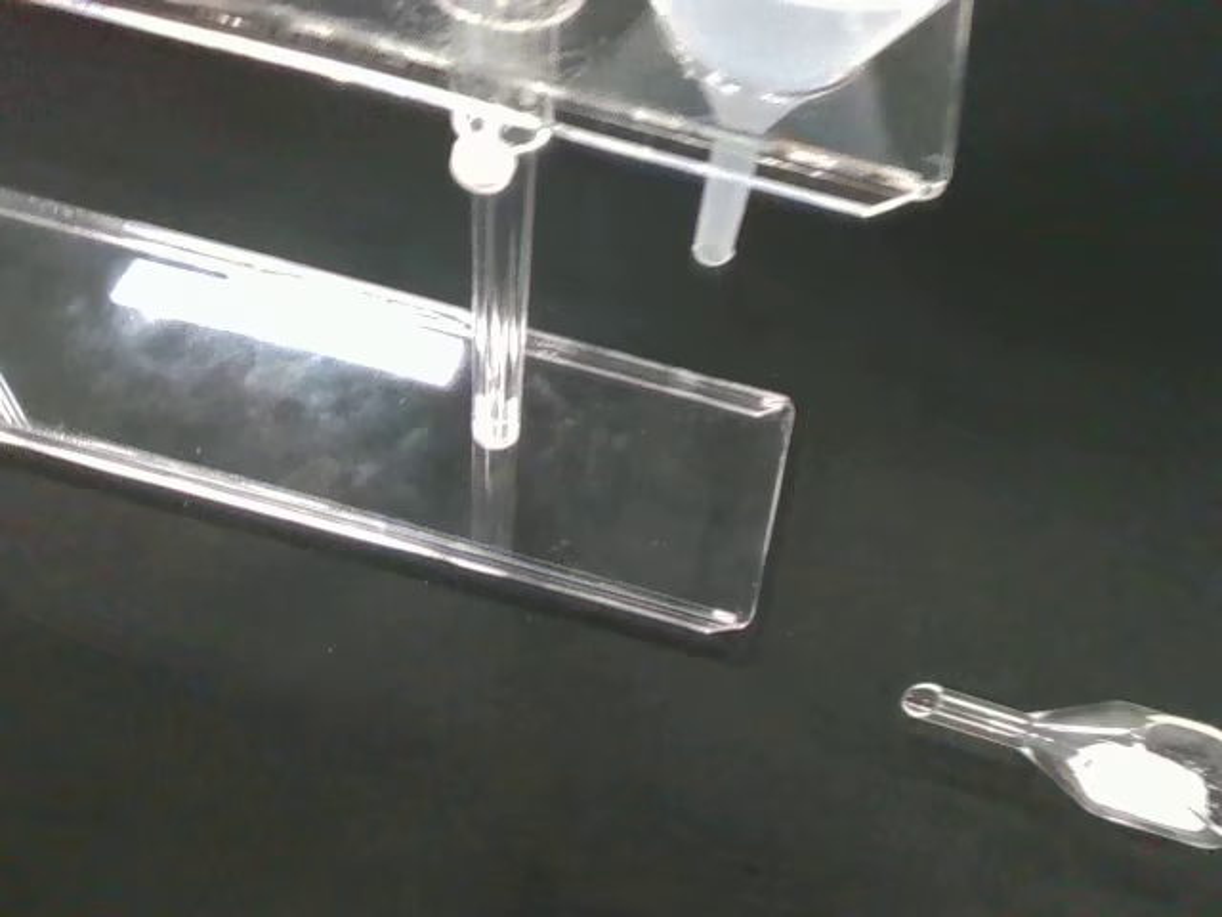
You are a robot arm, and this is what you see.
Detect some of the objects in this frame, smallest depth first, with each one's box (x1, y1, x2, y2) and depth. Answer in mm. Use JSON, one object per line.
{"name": "white plastic funnel", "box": [651, 0, 945, 266], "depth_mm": 226}
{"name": "glass funnel", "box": [901, 684, 1222, 850], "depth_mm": 360}
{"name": "clear acrylic rack", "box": [0, 0, 970, 632], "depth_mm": 402}

